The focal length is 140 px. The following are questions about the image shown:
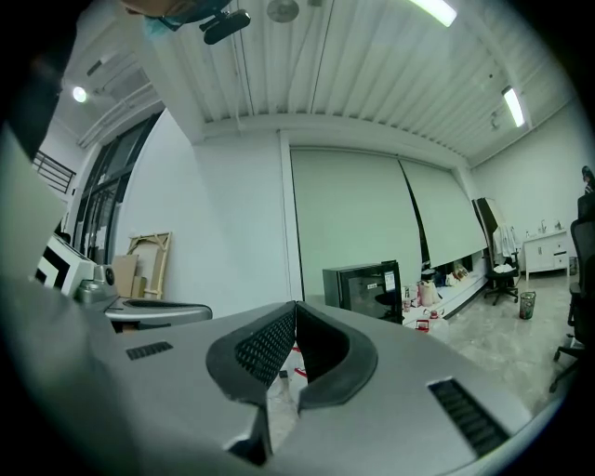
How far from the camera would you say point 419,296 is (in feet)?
4.374

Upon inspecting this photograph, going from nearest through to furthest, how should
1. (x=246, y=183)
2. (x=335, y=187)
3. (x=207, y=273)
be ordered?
(x=207, y=273), (x=246, y=183), (x=335, y=187)

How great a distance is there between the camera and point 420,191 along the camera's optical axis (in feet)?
5.817

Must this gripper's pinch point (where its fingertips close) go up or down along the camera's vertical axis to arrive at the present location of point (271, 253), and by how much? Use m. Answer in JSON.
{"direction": "down", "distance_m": 0.113}

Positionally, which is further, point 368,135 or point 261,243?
point 368,135

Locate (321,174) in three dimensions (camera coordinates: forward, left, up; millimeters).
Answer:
(1681, -293, 776)

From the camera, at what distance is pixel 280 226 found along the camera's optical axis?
1.344 meters

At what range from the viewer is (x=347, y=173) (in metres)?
1.717

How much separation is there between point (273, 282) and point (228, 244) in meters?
0.562

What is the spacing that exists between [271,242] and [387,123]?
2421mm

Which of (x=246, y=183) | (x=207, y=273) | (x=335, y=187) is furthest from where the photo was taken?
(x=335, y=187)

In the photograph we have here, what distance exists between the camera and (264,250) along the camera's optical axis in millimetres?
1288

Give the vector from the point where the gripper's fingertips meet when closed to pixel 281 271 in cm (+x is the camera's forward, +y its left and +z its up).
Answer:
(115.8, 14.8, -28.3)

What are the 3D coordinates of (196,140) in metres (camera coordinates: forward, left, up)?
(1.404, 1.339, 1.253)

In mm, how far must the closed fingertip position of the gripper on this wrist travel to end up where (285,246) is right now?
1210

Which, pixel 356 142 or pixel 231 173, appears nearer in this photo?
pixel 231 173

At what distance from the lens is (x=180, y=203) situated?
129.3 cm

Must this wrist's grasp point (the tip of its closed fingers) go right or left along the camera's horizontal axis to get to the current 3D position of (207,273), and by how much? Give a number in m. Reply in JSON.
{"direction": "left", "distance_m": 0.864}

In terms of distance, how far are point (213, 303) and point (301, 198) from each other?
4.737ft

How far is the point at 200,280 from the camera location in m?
1.176

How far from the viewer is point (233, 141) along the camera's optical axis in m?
1.494

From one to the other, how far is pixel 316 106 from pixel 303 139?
18.94 inches

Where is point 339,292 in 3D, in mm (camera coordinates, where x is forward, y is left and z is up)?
(729, -231, -315)

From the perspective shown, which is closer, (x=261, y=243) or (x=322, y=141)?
(x=261, y=243)

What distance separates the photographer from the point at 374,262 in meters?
1.492

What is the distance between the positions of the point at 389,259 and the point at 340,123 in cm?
187.7

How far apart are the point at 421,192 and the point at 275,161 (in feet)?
7.398
